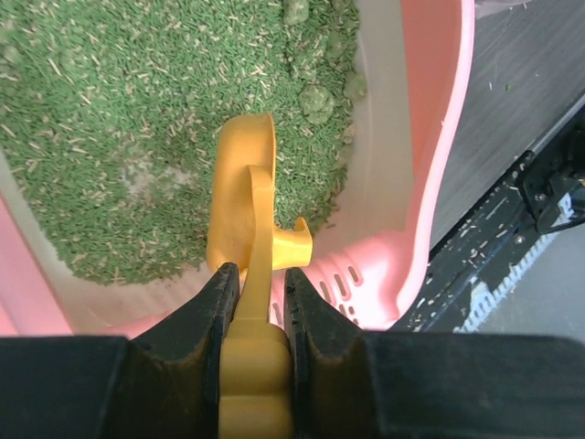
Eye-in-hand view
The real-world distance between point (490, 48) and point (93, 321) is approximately 451 mm.
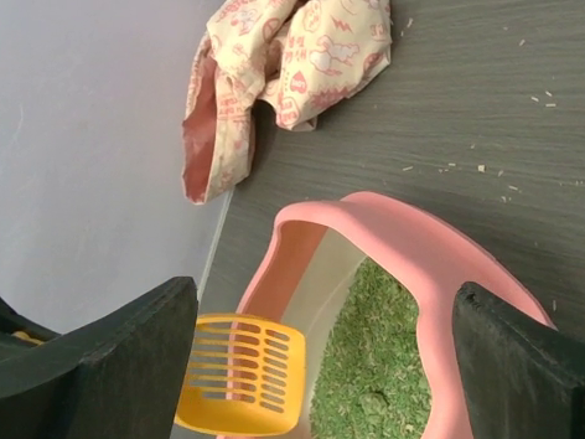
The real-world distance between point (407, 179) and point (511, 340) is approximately 472 mm.
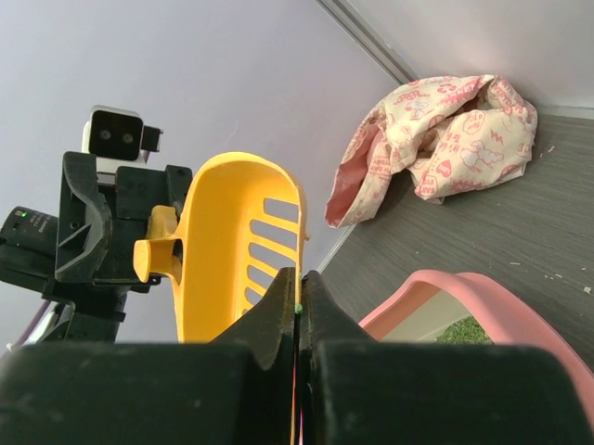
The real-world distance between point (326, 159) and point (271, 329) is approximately 798 mm.
